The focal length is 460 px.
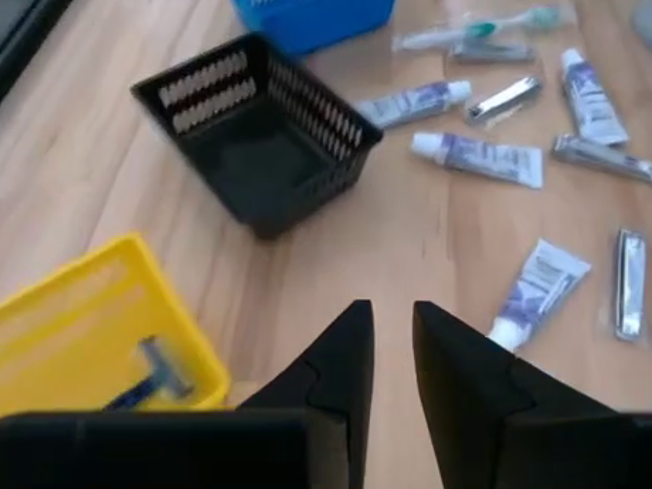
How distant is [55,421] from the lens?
0.121 feet

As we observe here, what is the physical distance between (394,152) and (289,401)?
319 millimetres

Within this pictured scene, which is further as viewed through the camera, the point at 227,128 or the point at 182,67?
the point at 227,128

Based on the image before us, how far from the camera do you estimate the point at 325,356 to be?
0.076 m

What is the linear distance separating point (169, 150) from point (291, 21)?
15.1cm

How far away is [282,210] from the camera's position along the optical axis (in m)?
0.289

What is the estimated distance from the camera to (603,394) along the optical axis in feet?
0.834

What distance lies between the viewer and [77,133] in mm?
389

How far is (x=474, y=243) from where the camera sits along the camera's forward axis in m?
0.313

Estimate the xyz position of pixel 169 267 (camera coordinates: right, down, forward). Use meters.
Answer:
(-0.105, 0.015, 0.316)

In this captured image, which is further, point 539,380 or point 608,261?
point 608,261

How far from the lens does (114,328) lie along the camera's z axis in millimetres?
288

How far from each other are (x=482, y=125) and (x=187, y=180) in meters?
0.241

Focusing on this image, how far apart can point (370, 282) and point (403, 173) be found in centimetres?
9.7

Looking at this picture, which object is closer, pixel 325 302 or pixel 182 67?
pixel 325 302

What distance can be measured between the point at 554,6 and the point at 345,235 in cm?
35.6

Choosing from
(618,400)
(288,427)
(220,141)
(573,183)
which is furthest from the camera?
(220,141)

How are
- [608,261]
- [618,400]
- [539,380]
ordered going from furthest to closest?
[608,261], [618,400], [539,380]

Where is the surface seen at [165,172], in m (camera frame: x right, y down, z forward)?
(-0.123, -0.056, 0.362)

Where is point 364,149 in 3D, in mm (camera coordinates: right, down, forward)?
(26, -61, 296)

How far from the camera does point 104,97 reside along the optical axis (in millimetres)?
412

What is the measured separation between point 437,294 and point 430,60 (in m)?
0.240

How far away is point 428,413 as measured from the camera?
90 mm
